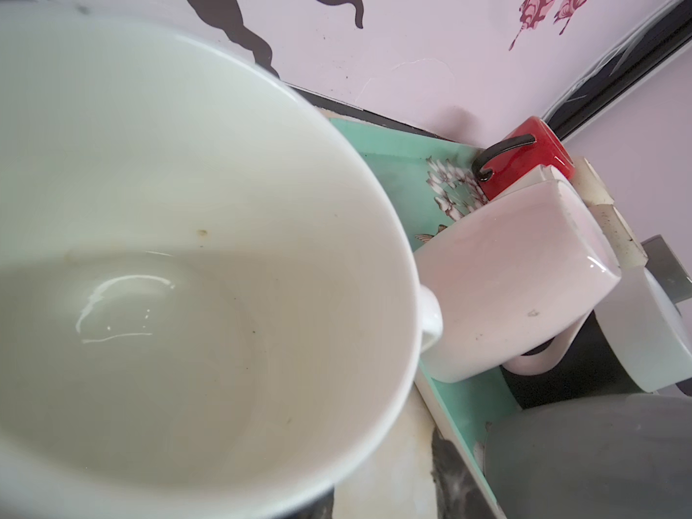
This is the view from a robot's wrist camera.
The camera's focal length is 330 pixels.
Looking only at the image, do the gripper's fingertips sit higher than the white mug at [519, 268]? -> No.
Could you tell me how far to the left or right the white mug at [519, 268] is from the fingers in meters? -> 0.064 m right.
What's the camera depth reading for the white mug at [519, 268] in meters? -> 0.146 m.
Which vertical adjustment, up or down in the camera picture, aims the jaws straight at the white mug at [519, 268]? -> Up.
